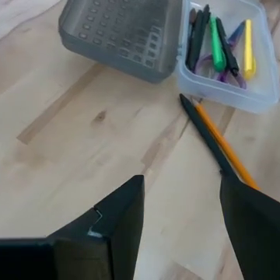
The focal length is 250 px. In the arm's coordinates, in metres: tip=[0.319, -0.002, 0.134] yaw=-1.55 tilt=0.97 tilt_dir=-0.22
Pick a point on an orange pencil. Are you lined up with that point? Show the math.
Orange pencil: pixel (224, 144)
Spot straight below the gripper: (122, 245)
Error right in the picture ≈ 0.109 m
Error up in the picture ≈ 0.115 m
Picture right, in the arm's axes = (cos(yaw), sin(yaw)) = (cos(-1.55), sin(-1.55)) = (0.021, -1.000)
Picture up, in the arm's axes = (-sin(yaw), cos(yaw)) = (1.000, 0.021)
Move = error right × picture right + error up × picture up = 0.109 × (0.021, -1.000) + 0.115 × (1.000, 0.021) = (0.117, -0.107) m
Goal = tip + move = (0.319, -0.002) + (0.117, -0.107) = (0.436, -0.109) m
Distance to move = √(0.117² + (-0.107)²) = 0.159 m
Lined up (within 0.02 m)? 0.159 ≥ 0.02, so no
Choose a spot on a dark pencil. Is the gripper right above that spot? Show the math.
Dark pencil: pixel (202, 129)
Spot straight below the gripper: (122, 245)
Error right in the picture ≈ 0.081 m
Error up in the picture ≈ 0.128 m
Picture right, in the arm's axes = (cos(yaw), sin(yaw)) = (cos(-1.55), sin(-1.55)) = (0.021, -1.000)
Picture up, in the arm's axes = (-sin(yaw), cos(yaw)) = (1.000, 0.021)
Move = error right × picture right + error up × picture up = 0.081 × (0.021, -1.000) + 0.128 × (1.000, 0.021) = (0.130, -0.078) m
Goal = tip + move = (0.319, -0.002) + (0.130, -0.078) = (0.449, -0.080) m
Distance to move = √(0.130² + (-0.078)²) = 0.152 m
Lined up (within 0.02 m)? 0.152 ≥ 0.02, so no
